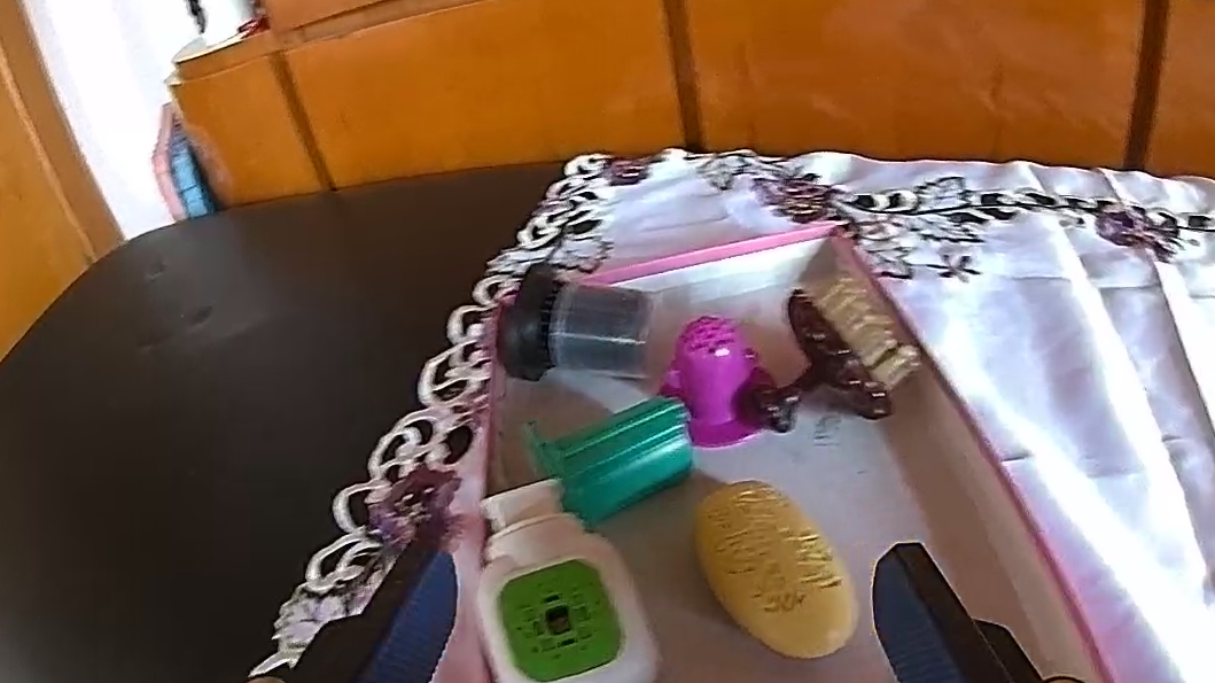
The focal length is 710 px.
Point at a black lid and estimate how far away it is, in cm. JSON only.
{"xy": [524, 328], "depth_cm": 32.2}
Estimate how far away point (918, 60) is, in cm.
48.1
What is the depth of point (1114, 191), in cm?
42.2
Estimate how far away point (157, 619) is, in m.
0.276
